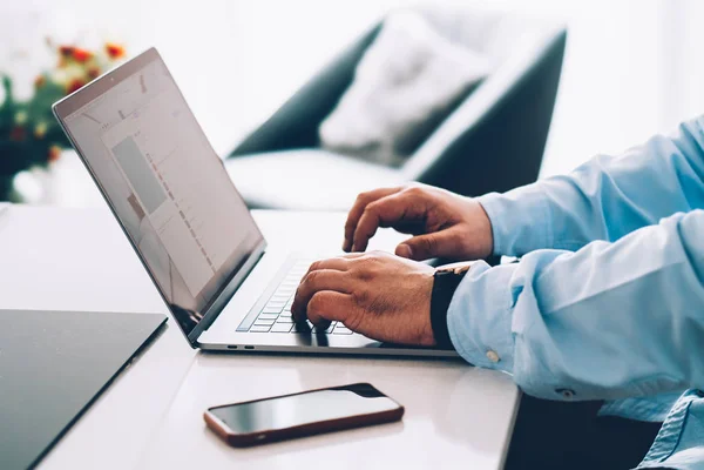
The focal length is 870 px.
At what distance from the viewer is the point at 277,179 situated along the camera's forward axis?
2410mm

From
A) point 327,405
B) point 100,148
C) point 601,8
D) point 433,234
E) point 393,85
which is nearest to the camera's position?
point 327,405

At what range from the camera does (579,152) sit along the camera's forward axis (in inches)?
133

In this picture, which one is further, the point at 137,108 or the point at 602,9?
the point at 602,9

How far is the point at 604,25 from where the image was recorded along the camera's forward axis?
3.26m

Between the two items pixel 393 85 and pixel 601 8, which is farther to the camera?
pixel 601 8

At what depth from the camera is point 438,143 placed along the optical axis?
225 cm

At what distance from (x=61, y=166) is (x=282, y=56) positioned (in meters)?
1.10

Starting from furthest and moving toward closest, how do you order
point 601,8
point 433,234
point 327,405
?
1. point 601,8
2. point 433,234
3. point 327,405

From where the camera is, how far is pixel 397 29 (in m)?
2.69

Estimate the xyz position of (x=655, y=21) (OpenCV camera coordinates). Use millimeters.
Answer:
(1116, -783, 3199)

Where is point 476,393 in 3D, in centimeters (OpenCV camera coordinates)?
(11, 14, 77)

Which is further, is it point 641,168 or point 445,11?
point 445,11

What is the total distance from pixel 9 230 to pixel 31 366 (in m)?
0.49

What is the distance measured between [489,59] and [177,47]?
5.51ft

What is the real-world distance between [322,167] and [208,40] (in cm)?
147

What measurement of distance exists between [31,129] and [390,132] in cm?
113

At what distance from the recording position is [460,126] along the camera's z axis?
2254 mm

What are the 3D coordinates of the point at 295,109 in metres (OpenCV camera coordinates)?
(-0.18, -0.38, 2.68)

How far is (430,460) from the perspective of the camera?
670 mm

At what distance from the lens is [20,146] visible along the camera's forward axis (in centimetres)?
272

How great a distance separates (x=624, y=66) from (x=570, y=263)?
268 cm

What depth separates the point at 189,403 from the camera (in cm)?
77
